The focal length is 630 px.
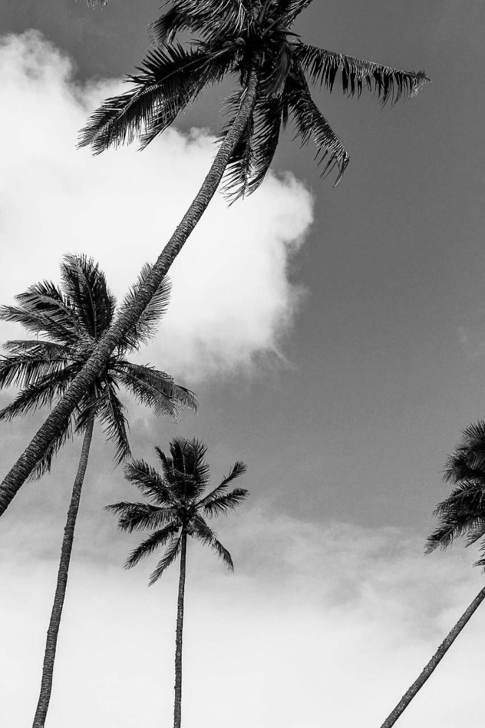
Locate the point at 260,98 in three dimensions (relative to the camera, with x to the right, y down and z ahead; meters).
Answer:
(0.37, -5.64, 13.44)

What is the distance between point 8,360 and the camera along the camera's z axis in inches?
719

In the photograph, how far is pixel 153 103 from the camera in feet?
40.8

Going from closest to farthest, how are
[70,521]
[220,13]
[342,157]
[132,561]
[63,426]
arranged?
[63,426] → [220,13] → [342,157] → [70,521] → [132,561]

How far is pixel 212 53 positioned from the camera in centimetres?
1230

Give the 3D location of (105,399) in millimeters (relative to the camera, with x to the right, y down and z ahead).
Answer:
(-4218, 1094, 19484)

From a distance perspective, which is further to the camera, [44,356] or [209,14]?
[44,356]

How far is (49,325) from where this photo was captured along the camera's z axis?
19.2 meters

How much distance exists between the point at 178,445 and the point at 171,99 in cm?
1741

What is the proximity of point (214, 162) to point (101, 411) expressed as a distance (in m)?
10.7

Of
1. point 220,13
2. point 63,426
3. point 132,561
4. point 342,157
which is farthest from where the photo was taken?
point 132,561

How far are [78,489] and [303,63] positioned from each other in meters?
12.7

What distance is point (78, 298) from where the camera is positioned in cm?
1931

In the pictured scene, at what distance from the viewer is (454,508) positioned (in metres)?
22.3

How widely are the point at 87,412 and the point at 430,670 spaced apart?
43.9 ft

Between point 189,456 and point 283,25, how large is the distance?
60.9 ft

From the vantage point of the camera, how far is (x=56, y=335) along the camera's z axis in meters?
19.2

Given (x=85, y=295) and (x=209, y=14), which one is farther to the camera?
(x=85, y=295)

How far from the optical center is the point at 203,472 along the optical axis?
27.2 metres

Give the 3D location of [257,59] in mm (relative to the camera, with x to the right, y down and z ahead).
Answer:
(289, -5960, 12391)

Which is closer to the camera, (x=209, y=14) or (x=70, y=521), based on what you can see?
(x=209, y=14)

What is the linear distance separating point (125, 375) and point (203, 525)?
9401 mm

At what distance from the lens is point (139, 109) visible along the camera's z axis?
12312 millimetres
